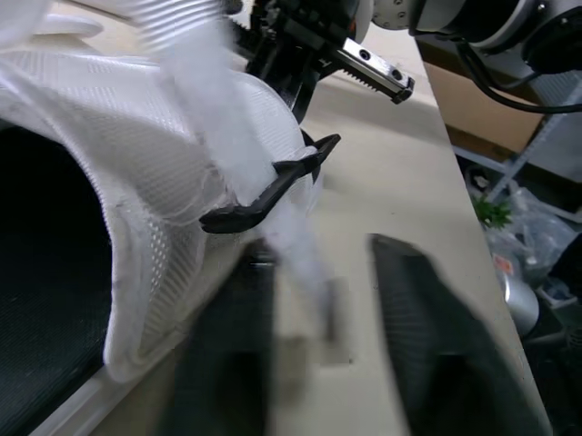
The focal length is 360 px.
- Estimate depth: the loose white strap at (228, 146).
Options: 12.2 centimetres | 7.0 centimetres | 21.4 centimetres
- 7.0 centimetres
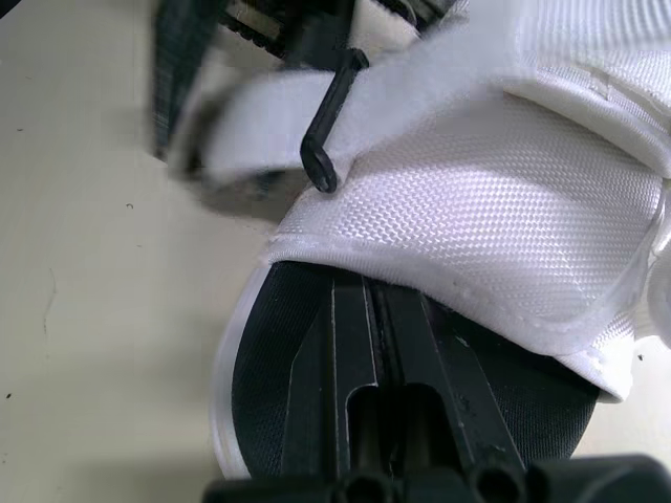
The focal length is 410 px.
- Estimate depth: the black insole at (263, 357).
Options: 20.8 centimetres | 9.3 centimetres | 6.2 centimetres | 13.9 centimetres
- 9.3 centimetres
